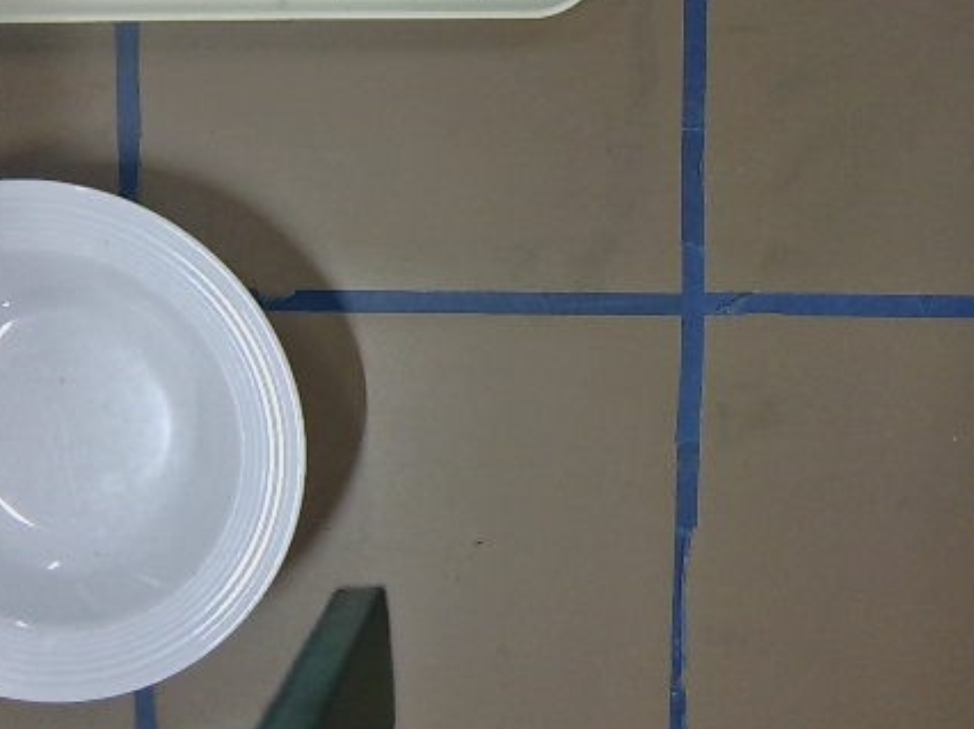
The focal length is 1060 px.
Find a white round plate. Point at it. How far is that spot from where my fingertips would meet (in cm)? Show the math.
Where the fingertips would meet: pixel (707, 604), depth ≈ 16.0 cm
White round plate: pixel (99, 426), depth ≈ 46.7 cm
Forward = object depth - fingertip depth = 46.7 - 16.0 = 30.7 cm
Right of the fingertips ≈ -24.5 cm
Down from the fingertips ≈ 3.2 cm
Total distance = sqrt(forward^2 + right^2 + down^2) = sqrt(30.7^2 + (-24.5)^2 + 3.2^2) = 39.4 cm
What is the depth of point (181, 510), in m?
0.466
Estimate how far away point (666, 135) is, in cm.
46.0
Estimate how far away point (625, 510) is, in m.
0.479
